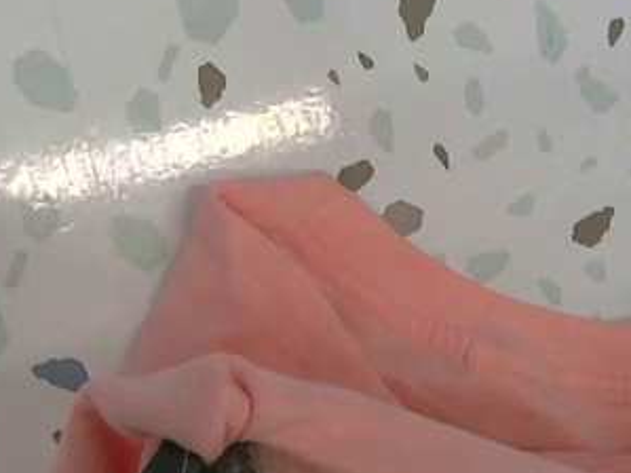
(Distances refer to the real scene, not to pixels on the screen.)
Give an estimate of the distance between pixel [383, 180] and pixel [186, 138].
6.3cm

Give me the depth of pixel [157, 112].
23.3cm

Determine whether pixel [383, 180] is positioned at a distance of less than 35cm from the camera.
Yep

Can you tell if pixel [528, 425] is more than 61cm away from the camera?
Nope

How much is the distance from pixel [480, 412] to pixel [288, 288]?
7.9cm

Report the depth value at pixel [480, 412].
26.4cm

